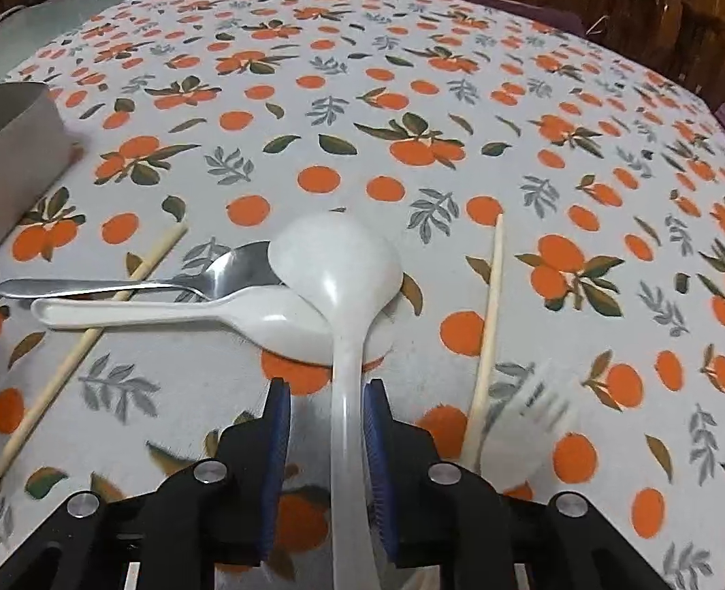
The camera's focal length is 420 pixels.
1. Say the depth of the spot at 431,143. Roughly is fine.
around 24 cm
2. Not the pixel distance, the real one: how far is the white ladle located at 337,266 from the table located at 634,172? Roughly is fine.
around 24 cm
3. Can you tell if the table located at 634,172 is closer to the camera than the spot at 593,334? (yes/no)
no
